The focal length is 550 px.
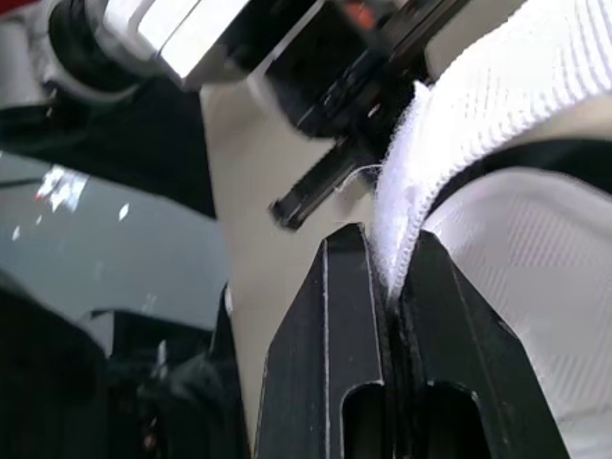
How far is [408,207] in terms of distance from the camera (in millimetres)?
71

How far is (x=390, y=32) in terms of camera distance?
16.4 centimetres

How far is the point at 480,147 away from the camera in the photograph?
64 millimetres

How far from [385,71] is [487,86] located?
0.324 ft

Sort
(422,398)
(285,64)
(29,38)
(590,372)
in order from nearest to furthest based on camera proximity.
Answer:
(422,398) < (590,372) < (285,64) < (29,38)

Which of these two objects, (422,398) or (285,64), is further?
(285,64)

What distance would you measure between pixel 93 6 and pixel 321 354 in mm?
251

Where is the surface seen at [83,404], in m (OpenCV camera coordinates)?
(-0.115, 0.091, 0.292)

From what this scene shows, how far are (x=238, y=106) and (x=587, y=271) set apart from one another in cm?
22.8

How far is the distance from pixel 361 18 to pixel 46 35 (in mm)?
201

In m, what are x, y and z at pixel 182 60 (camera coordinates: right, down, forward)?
(-0.034, -0.047, 0.149)

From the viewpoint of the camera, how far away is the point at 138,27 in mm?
149

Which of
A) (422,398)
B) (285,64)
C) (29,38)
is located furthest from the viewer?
(29,38)

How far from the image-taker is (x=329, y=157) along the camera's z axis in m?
0.191

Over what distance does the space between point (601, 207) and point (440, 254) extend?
89mm

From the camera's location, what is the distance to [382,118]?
173 millimetres

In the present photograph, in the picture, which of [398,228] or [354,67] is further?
[354,67]

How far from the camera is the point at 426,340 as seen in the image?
0.212 ft

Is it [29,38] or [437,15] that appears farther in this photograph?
[29,38]

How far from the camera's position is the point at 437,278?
7.3 centimetres

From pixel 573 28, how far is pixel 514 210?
0.314 feet

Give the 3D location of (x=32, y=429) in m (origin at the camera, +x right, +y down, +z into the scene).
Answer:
(-0.126, 0.092, 0.260)

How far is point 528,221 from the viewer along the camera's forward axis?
0.147m
